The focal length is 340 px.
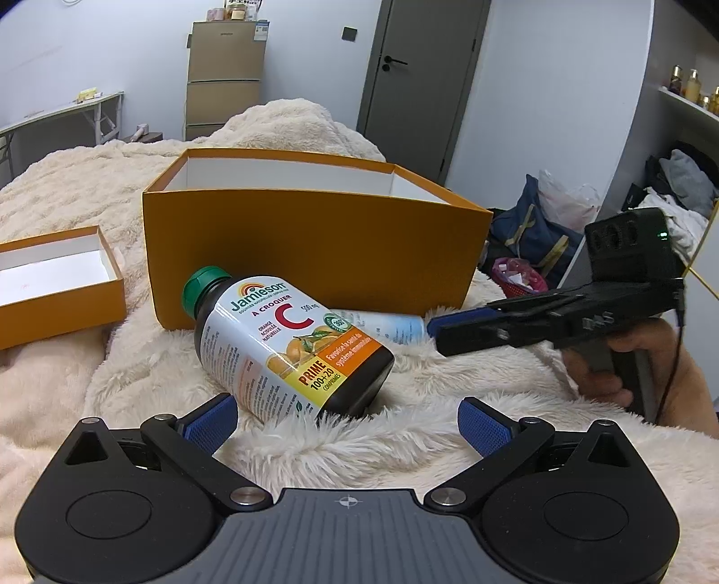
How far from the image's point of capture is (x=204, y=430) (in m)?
0.10

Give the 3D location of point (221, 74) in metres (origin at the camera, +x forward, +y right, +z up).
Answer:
(1.194, -0.613, 1.135)

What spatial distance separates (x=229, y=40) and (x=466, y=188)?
5.658ft

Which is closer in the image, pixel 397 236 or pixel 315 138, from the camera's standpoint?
pixel 397 236

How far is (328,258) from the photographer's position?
0.22 meters

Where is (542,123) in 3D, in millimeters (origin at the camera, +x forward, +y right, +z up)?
(1347, 1032, 1011)

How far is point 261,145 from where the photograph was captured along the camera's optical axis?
550 millimetres

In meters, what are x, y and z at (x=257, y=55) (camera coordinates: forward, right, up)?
(1.183, -0.441, 1.224)

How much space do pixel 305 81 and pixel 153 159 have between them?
4.115ft

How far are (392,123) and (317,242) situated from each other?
209.3cm

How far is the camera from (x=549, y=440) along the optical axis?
0.08 meters

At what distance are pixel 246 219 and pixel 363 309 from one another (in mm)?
112

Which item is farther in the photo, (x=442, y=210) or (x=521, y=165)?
(x=521, y=165)

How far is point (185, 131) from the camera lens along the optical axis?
4.301 feet

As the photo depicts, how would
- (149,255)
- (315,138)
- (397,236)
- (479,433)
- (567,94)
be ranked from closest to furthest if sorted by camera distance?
(479,433), (149,255), (397,236), (315,138), (567,94)

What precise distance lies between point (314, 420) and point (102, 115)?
2.17 metres

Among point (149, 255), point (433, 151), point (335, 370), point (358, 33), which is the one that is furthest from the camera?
point (433, 151)

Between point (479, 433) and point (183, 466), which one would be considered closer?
point (183, 466)

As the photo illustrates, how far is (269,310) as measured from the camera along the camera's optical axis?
0.16 meters

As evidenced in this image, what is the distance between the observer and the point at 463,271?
0.26 metres

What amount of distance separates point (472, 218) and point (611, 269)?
0.11 metres

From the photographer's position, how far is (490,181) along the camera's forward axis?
181.6 centimetres

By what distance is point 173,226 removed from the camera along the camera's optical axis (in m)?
0.18
